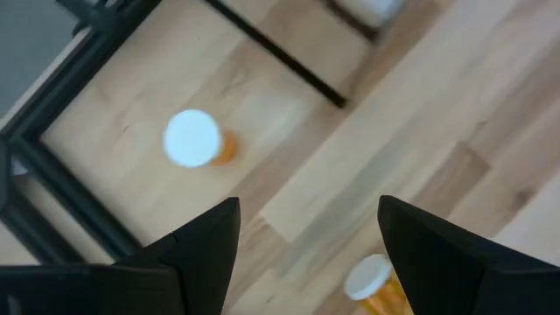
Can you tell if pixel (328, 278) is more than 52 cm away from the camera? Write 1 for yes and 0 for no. 0
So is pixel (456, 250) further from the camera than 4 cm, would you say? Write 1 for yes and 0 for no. 1
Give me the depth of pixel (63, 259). roughly 27.9 cm
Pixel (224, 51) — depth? roughly 29.2 cm
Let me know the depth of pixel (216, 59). roughly 29.2 cm
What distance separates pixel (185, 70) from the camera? roughly 29.5 cm
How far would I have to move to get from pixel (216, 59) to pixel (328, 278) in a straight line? roughly 24.7 cm
